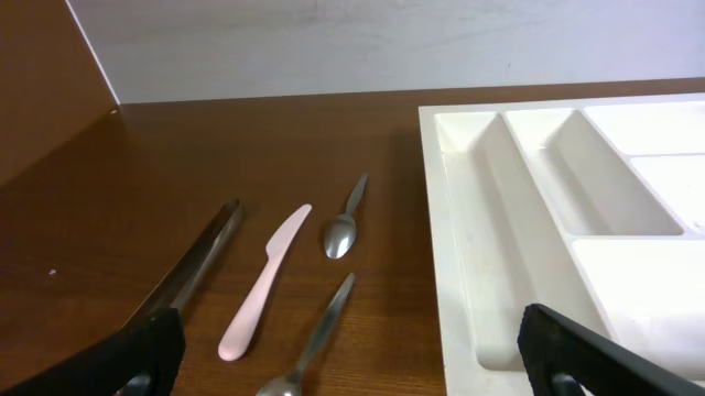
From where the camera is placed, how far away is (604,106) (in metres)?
0.392

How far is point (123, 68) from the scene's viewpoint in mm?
621

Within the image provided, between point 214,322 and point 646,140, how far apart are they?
0.485 meters

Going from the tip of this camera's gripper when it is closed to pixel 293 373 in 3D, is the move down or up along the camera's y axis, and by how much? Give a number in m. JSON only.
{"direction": "down", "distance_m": 0.084}

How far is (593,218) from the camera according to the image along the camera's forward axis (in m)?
0.329

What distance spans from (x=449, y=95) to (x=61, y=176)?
1.874 feet

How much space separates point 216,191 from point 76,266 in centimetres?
15.1

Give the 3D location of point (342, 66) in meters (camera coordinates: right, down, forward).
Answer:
(-0.018, -0.216, 0.582)

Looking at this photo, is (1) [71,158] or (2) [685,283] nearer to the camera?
(2) [685,283]

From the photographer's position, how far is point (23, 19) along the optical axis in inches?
19.63

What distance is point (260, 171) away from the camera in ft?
1.455

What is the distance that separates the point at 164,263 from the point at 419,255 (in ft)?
0.780

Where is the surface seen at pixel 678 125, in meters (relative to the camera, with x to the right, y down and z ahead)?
(0.360, -0.081, 0.392)

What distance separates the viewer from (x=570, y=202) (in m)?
0.348

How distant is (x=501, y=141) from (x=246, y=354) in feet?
1.052

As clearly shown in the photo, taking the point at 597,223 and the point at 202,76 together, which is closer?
the point at 597,223

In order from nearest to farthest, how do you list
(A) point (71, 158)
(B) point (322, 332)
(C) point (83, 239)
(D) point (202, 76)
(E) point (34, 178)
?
1. (B) point (322, 332)
2. (C) point (83, 239)
3. (E) point (34, 178)
4. (A) point (71, 158)
5. (D) point (202, 76)

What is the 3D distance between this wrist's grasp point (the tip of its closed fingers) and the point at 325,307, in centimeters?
19.4

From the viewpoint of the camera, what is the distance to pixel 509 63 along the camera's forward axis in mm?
550

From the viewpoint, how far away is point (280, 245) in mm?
336

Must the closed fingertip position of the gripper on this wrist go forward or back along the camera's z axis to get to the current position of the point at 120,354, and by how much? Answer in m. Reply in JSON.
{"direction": "back", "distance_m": 0.024}

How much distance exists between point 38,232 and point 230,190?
213 mm

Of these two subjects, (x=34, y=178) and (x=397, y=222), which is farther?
(x=34, y=178)

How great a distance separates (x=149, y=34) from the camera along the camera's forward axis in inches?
22.84

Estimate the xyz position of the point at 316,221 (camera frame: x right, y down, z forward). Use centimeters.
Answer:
(-3.6, 2.3, 36.1)

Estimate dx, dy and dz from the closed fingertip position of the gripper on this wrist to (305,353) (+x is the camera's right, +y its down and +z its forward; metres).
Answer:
(-0.032, 0.075, 0.156)

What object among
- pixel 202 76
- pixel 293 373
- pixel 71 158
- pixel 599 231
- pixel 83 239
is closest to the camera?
pixel 293 373
